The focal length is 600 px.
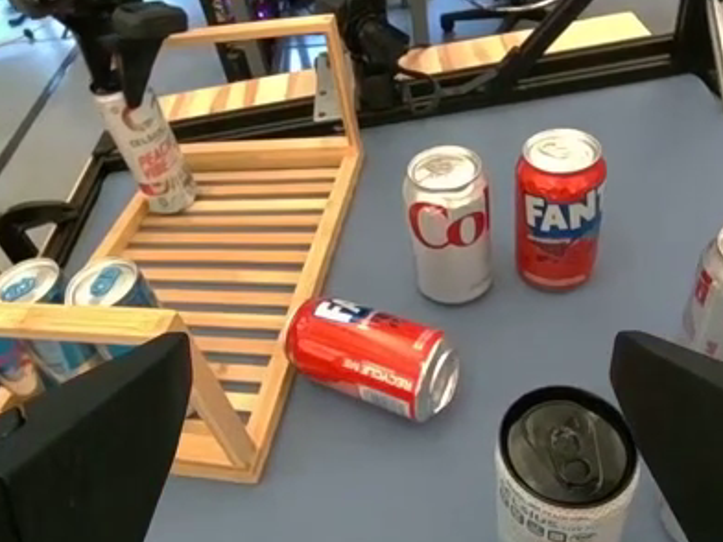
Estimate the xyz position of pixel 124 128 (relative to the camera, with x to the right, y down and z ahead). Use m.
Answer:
(-0.226, -0.136, 0.558)

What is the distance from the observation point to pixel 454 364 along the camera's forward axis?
0.42 metres

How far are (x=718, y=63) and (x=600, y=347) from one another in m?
0.41

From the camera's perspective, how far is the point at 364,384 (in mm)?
395

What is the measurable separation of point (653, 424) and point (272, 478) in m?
0.35

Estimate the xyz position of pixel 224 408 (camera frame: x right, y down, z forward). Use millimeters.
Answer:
(-85, 84, 366)

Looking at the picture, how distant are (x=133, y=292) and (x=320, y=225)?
0.22 m

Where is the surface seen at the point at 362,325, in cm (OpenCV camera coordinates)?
(0.0, 3.6, 40.4)

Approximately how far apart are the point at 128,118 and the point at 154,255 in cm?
13.2

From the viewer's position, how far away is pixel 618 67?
71.3cm

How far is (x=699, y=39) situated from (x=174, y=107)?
2.086ft

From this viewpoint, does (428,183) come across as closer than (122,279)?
No

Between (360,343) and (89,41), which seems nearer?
(360,343)

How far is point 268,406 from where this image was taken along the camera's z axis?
422 mm

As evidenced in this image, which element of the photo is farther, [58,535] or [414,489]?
[414,489]

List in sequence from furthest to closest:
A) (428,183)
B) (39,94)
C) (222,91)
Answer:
(39,94) → (222,91) → (428,183)

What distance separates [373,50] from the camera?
2.114 feet

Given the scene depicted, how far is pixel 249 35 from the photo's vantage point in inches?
21.28

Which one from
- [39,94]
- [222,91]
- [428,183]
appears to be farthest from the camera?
[39,94]

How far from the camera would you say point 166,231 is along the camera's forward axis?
0.61 meters

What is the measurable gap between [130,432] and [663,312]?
1.514 feet

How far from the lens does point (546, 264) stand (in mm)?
473

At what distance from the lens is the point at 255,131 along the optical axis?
70.7 centimetres
